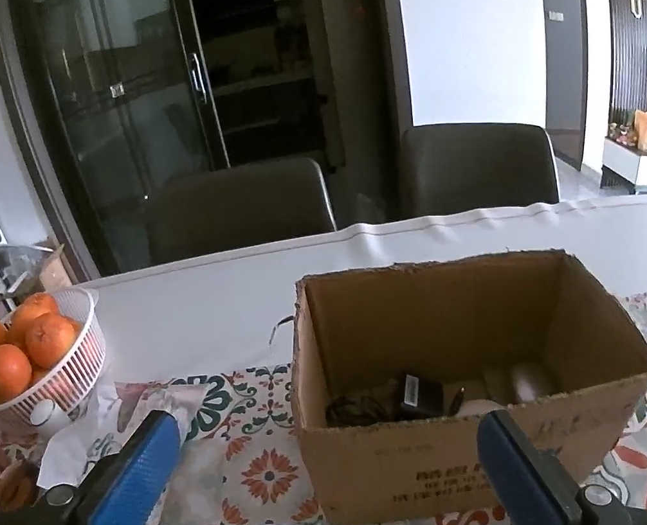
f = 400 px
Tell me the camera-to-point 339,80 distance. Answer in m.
1.496 metres
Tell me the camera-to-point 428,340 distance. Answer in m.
0.338 metres
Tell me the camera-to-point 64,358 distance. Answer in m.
0.389 metres
